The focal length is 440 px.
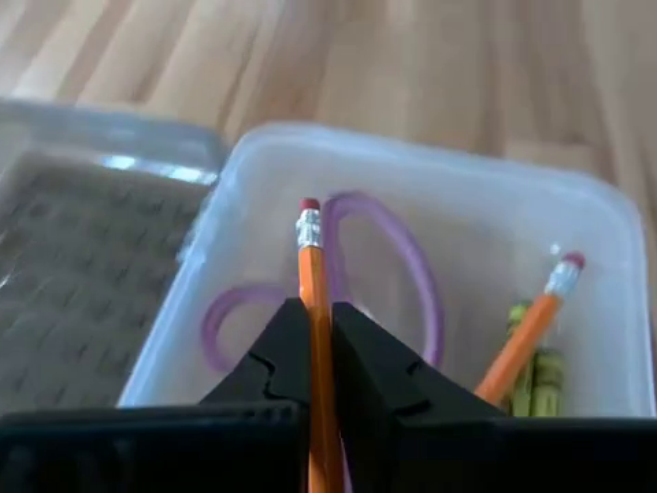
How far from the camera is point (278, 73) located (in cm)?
23.6

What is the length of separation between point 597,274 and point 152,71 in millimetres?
236

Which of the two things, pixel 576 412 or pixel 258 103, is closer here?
pixel 576 412

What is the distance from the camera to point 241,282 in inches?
6.52

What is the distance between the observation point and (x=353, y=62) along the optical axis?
0.24 metres

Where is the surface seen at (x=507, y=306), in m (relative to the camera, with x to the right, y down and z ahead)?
(0.065, 0.022, 0.167)

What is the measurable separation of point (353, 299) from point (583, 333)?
0.08 metres

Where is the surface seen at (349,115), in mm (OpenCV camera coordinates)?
(10, -64, 218)

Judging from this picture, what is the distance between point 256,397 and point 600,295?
15.3cm

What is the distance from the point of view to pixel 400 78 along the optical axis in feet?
0.75

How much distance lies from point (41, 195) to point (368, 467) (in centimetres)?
19.9

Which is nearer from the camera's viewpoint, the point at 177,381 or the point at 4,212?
the point at 177,381

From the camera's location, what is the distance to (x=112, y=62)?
246 millimetres

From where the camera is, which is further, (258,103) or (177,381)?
(258,103)

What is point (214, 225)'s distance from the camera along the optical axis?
169 millimetres

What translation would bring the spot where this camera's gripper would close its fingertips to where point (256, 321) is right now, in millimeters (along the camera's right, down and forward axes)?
(-27, 7, 49)

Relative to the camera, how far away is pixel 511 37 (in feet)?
0.79

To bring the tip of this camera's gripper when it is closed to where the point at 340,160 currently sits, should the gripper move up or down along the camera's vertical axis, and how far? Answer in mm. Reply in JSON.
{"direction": "up", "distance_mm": 55}

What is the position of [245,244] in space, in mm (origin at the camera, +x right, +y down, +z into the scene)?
(-33, -1, 172)

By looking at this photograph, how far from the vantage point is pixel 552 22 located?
0.810ft

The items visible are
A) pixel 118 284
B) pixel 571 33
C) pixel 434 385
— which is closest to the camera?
pixel 434 385

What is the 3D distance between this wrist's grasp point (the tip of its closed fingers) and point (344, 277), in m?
0.06

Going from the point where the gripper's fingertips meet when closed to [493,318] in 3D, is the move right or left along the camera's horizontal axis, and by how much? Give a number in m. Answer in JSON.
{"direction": "right", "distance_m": 0.058}

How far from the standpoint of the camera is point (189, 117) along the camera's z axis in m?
0.22

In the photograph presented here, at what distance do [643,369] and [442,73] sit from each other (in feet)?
0.51

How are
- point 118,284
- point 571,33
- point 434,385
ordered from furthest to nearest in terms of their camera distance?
point 571,33 → point 118,284 → point 434,385

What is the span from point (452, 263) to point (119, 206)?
145 mm
